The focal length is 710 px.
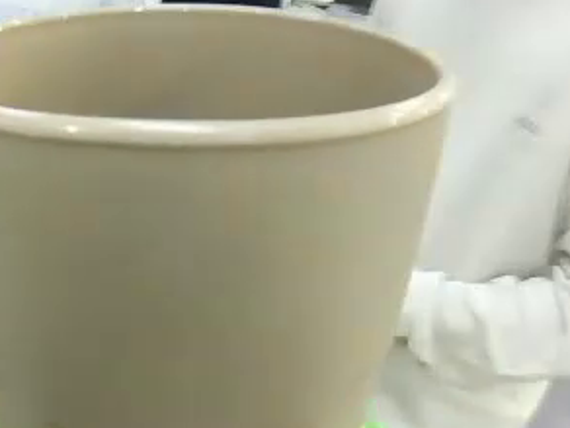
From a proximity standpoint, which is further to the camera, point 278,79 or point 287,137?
point 278,79

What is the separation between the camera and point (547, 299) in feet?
2.15

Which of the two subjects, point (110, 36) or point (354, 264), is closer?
point (354, 264)

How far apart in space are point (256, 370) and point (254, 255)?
1.7 cm

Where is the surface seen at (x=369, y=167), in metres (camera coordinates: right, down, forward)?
(0.009, -0.005, 0.076)

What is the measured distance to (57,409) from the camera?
87 mm

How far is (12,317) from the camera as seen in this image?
81 millimetres

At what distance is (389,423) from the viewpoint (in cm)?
75.4

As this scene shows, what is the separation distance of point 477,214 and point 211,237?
65.0 centimetres

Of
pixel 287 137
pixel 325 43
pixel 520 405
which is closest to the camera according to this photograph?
pixel 287 137

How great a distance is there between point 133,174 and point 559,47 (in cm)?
64.8

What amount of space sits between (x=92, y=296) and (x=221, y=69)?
65mm

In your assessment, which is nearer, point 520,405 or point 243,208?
point 243,208

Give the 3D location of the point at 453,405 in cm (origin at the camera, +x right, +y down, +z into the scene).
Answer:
(18.4, 20.0, 72.3)

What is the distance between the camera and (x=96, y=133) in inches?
2.61

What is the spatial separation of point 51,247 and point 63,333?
0.01 metres

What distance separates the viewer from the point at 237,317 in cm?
7.8

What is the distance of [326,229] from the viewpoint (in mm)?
77

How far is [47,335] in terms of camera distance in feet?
0.26

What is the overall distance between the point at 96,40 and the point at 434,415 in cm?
68.4

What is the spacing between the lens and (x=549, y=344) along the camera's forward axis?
25.59 inches

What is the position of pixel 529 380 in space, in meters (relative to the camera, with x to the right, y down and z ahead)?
(0.251, 0.161, 0.672)

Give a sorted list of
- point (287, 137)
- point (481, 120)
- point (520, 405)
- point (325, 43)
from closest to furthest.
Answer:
point (287, 137), point (325, 43), point (481, 120), point (520, 405)
